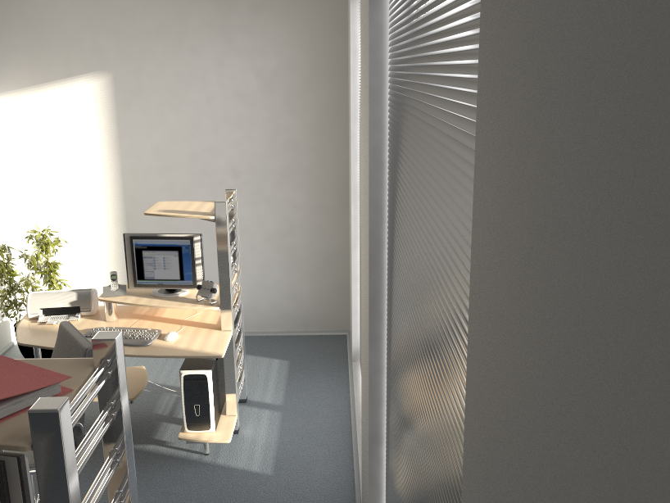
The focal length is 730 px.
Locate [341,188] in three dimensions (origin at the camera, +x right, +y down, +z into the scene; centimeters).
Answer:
(5, -54, 631)

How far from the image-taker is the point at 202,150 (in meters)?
6.23

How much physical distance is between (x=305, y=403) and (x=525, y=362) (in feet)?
16.0

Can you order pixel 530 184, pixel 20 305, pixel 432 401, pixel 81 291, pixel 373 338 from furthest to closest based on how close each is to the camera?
pixel 20 305, pixel 81 291, pixel 373 338, pixel 432 401, pixel 530 184

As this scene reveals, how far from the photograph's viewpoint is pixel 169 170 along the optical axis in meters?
6.27

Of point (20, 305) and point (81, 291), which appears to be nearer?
point (81, 291)

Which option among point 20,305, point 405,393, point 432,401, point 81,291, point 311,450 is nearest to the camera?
point 432,401

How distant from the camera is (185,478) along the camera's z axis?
4302mm

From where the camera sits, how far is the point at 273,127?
6179mm

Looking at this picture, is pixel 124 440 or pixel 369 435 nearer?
pixel 124 440

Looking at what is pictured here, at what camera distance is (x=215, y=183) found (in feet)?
20.7

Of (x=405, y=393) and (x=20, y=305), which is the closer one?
(x=405, y=393)

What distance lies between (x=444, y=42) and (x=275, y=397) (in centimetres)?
436

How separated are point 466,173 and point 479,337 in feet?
1.55

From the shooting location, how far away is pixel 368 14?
8.29 feet

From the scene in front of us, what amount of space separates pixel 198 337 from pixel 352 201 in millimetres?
1680

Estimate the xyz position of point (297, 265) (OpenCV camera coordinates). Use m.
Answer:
(-0.33, 0.12, 6.47)

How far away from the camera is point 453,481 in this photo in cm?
121

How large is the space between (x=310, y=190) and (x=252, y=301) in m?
1.13

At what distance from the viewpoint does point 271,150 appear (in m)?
6.23

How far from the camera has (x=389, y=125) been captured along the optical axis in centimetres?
257

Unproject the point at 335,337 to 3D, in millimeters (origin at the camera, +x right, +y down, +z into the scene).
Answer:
(4, 774, 6548)

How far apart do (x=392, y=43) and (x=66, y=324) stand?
244 centimetres
